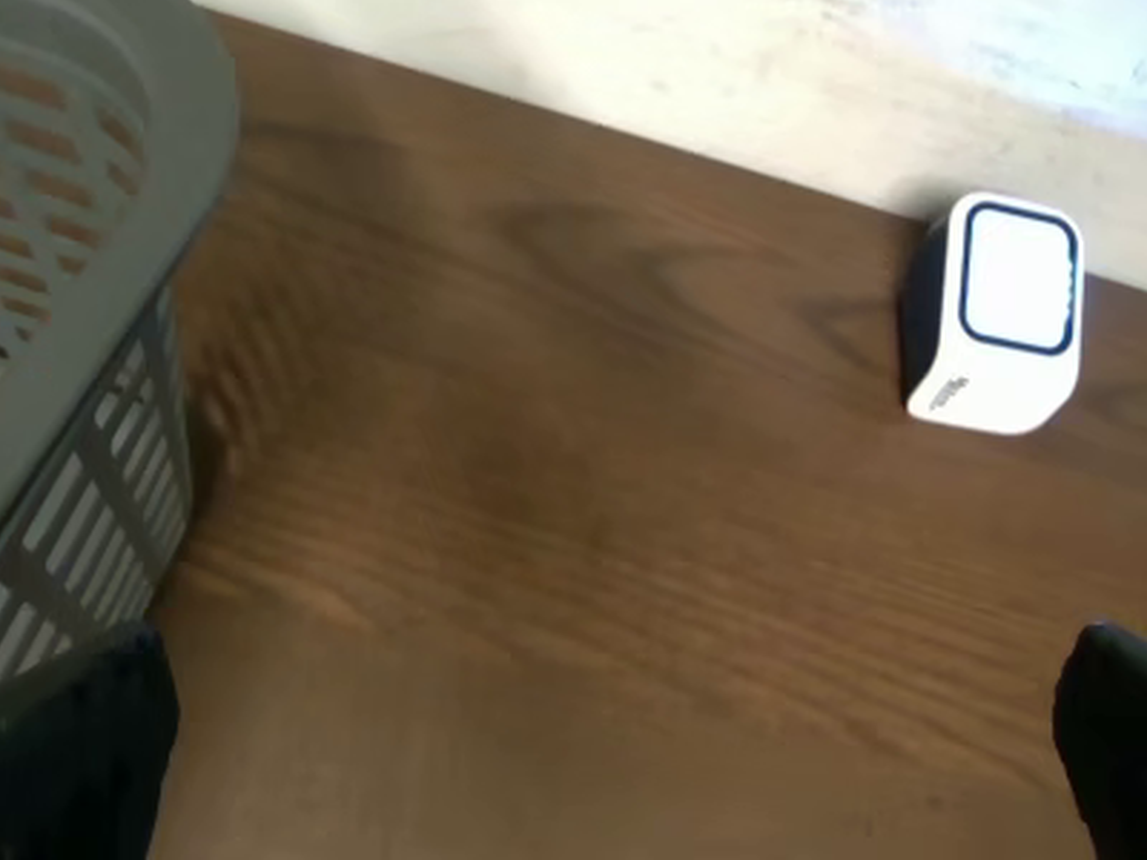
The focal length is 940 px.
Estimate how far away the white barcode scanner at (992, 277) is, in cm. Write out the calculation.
Physical size ≈ 13.8 cm
Opposite edges: (986, 427), (996, 195)
Size in the image = √((996 - 986)² + (427 - 195)²) = 232 px
Distance from the camera = focal length · physical size / size in the image = 940 · 13.8 / 232 = 55.9 cm
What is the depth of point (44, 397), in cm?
21.8
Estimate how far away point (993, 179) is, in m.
0.607
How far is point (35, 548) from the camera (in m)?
0.275
